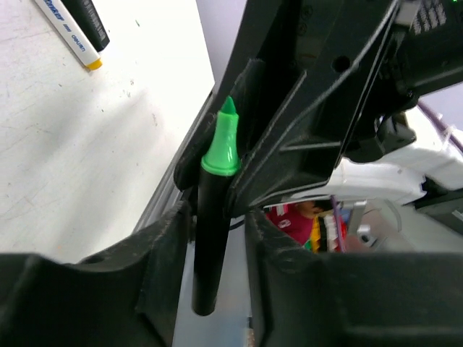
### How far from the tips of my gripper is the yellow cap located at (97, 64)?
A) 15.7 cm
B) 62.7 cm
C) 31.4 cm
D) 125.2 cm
A

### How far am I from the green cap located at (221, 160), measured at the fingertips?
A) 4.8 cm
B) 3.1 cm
A

